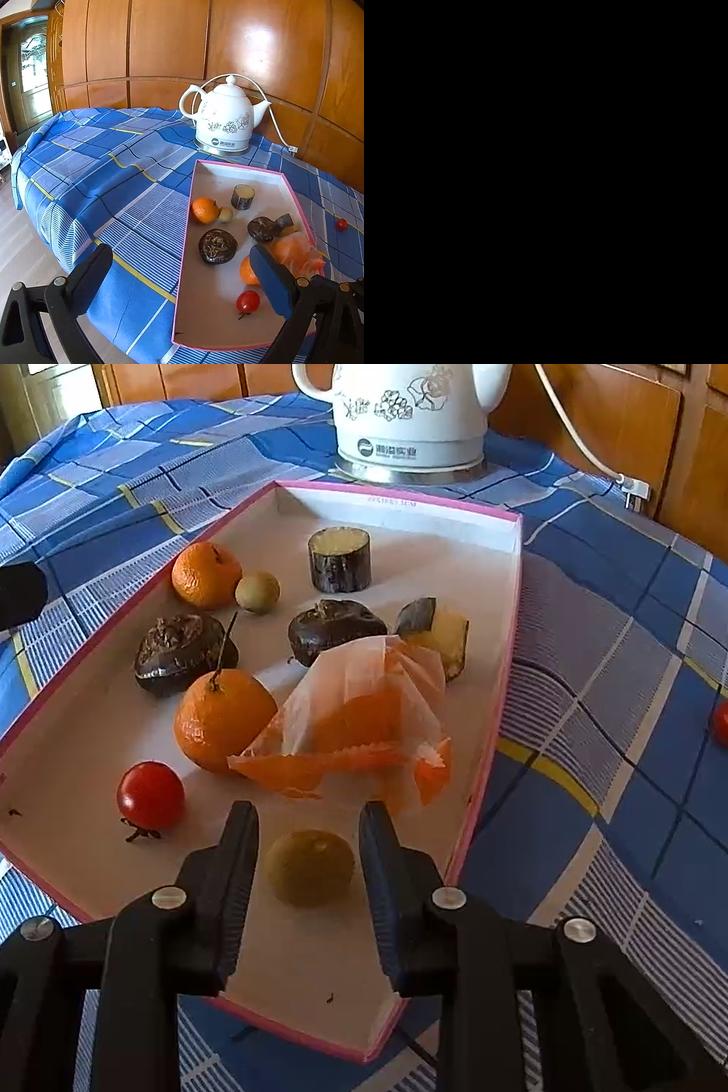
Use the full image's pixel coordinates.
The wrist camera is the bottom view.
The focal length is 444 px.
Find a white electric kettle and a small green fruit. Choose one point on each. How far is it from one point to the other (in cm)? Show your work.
White electric kettle: pixel (408, 389), depth: about 29.4 cm
Small green fruit: pixel (257, 591), depth: about 23.2 cm
Gap in the image plane: about 22.6 cm
Depth gap = 29.4 - 23.2 = 6.2 cm
Total distance = sqrt(gap in the image plane^2 + depth gap^2) = sqrt(22.6^2 + 6.2^2) = 23.4 cm
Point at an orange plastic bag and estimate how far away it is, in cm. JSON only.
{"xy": [361, 713], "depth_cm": 13.7}
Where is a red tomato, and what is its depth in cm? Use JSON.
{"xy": [151, 795], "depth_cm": 15.0}
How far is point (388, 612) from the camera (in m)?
0.237
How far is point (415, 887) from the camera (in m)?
0.082
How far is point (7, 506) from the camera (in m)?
0.519
